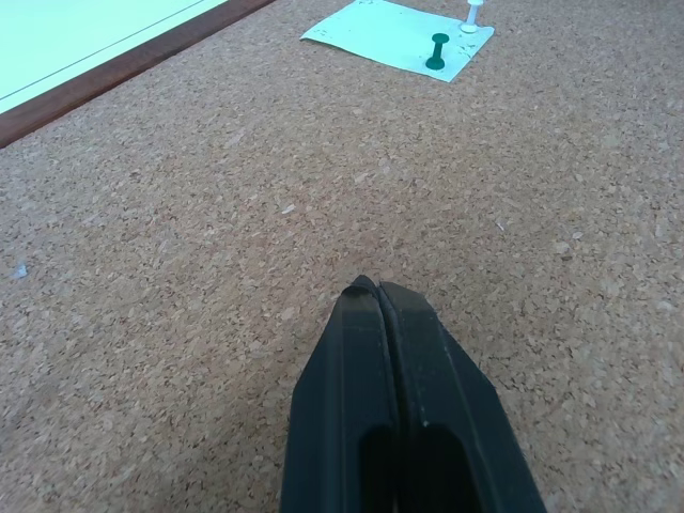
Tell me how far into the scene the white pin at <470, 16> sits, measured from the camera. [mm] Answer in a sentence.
Along the camera's viewing axis, the white pin at <470, 16> is 187 millimetres out.
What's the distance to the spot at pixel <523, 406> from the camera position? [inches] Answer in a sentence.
The spot at pixel <523, 406> has a depth from the camera of 3.5 inches.
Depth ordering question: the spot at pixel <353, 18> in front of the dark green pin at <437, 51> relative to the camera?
no
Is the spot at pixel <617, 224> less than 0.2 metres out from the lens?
yes
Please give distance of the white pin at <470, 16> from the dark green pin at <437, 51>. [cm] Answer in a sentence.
Going straight from the white pin at <470, 16> to the dark green pin at <437, 51> covers 3.5 centimetres.
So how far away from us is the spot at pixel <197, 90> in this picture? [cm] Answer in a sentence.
The camera is separated from the spot at pixel <197, 90> by 17.1 centimetres.
